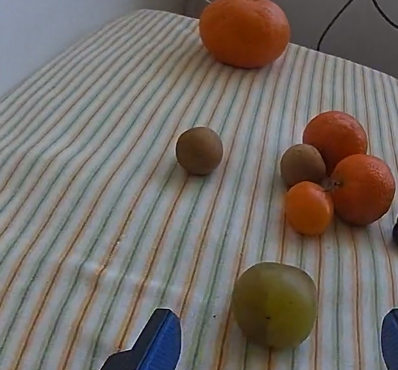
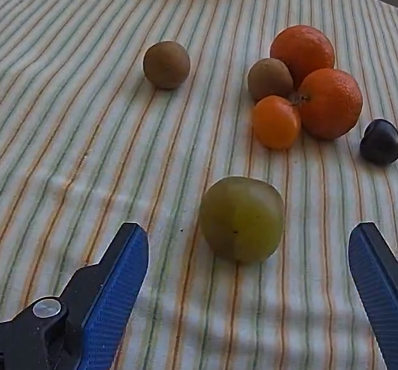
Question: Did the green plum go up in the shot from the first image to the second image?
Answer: yes

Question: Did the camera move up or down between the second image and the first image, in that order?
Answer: up

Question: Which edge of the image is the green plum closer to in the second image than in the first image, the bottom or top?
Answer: top

